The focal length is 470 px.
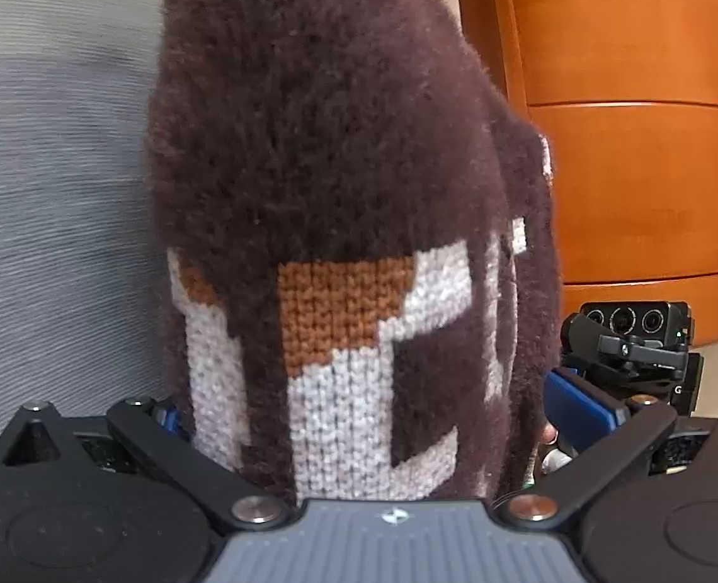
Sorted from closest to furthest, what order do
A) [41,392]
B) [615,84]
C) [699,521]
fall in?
[699,521] < [41,392] < [615,84]

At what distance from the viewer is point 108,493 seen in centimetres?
6.0

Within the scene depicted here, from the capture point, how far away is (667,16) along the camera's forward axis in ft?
1.179

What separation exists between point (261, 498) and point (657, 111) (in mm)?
502

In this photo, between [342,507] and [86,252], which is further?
[86,252]

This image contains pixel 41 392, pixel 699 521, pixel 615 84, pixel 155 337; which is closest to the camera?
pixel 699 521

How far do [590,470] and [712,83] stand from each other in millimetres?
518

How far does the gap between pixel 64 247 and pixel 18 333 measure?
3.7 centimetres

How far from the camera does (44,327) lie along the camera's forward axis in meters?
0.139

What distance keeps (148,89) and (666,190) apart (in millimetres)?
466

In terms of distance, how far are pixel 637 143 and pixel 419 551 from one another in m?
0.477

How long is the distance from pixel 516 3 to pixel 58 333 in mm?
493

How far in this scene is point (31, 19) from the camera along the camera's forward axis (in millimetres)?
118

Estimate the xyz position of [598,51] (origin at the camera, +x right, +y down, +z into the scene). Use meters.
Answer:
(0.247, -0.248, 0.392)

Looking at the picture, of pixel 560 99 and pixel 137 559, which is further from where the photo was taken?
pixel 560 99

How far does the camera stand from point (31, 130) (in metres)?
0.130

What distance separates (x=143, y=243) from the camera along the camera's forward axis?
0.182 metres

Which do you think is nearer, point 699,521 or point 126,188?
point 699,521

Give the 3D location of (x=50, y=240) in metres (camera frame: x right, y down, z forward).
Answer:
(-0.113, -0.016, 0.142)

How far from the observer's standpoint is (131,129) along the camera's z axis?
17.2cm

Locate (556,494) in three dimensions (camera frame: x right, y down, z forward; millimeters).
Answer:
(29, 32, 62)

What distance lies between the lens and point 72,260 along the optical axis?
151mm

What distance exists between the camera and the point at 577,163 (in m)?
0.418
